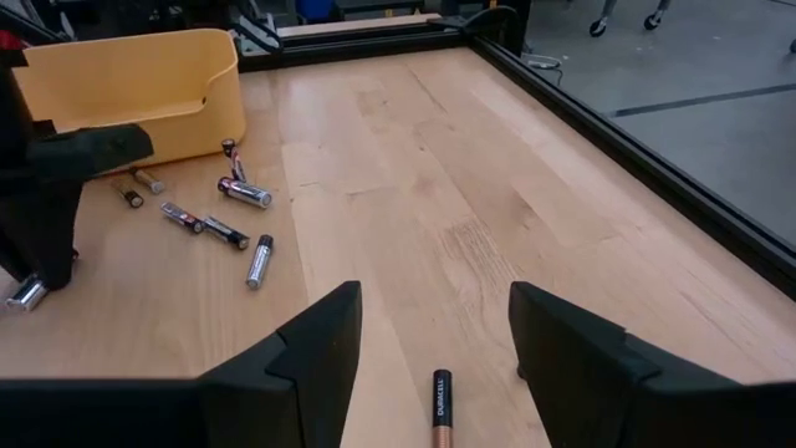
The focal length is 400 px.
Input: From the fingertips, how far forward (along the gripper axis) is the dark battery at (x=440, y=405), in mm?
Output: 67
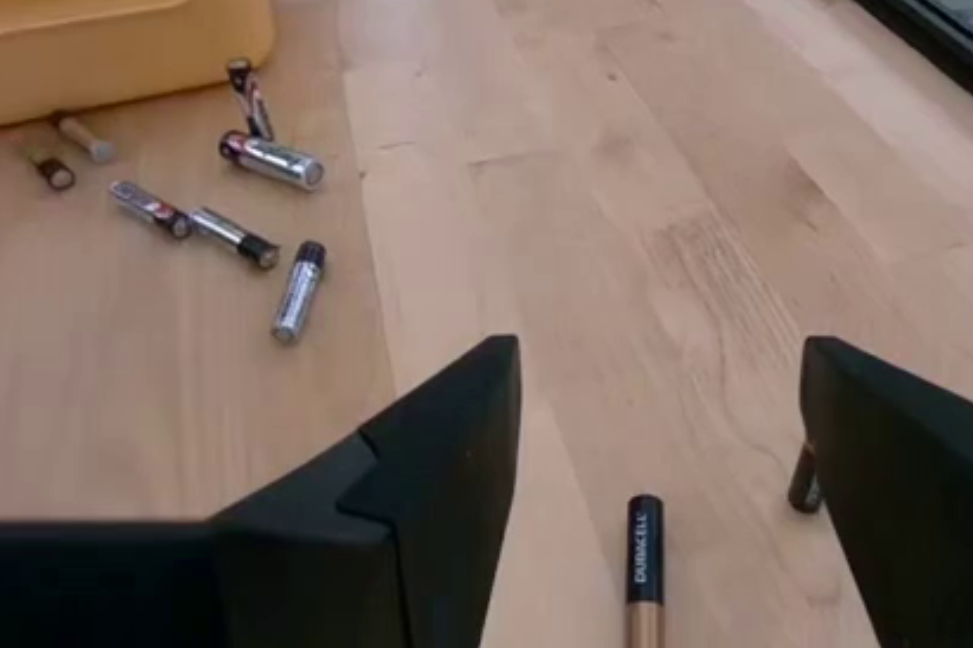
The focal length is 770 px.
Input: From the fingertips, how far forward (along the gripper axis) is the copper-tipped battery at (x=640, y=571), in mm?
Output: 66
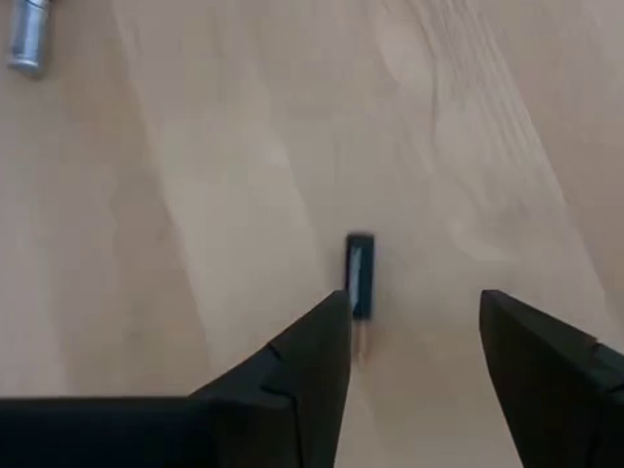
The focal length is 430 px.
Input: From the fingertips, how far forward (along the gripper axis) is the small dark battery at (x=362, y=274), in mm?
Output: 41
